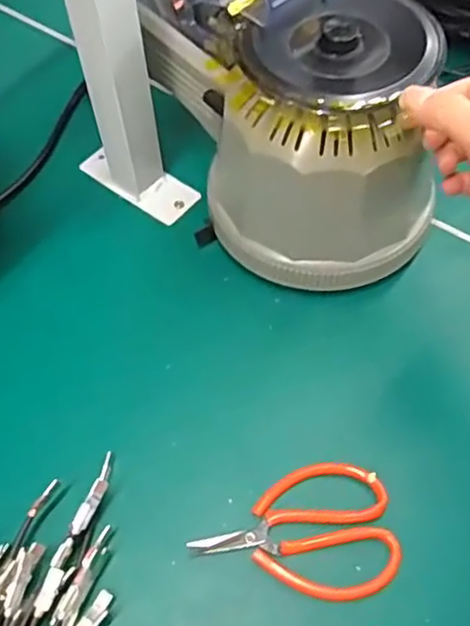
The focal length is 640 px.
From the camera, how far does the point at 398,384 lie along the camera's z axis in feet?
1.375

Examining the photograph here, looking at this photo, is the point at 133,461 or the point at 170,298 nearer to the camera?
the point at 133,461

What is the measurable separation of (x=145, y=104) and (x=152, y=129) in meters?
0.025

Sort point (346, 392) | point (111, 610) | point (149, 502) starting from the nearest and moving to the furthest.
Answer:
1. point (111, 610)
2. point (149, 502)
3. point (346, 392)

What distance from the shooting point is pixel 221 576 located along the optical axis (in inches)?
13.88

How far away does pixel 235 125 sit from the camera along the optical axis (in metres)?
0.388

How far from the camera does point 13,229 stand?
481mm

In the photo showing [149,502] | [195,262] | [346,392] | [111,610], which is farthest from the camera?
[195,262]

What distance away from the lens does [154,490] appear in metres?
0.383

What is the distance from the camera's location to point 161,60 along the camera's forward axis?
46.6 centimetres

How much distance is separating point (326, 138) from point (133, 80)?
0.142 meters

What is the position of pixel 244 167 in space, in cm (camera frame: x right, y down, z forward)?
(0.6, -9.0, 39.9)

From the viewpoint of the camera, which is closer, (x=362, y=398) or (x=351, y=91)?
(x=351, y=91)

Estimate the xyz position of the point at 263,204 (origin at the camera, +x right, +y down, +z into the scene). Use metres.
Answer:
(0.018, -0.068, 0.404)

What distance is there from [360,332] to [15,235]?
0.264m

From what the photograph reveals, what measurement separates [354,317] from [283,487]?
0.136 metres

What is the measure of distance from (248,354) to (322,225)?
0.100m

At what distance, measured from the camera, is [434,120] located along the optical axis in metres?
0.315

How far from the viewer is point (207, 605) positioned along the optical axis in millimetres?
347

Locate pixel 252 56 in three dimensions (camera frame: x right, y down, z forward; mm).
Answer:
(10, -143, 362)

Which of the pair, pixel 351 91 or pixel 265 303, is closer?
pixel 351 91

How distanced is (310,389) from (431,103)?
19.1 cm

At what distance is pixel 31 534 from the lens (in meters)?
0.361
